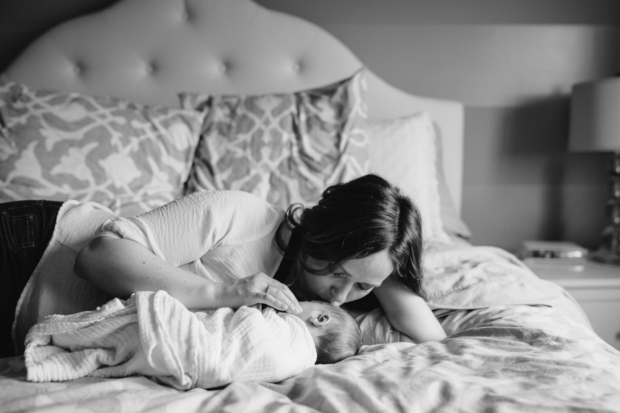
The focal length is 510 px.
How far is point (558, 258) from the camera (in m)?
2.068
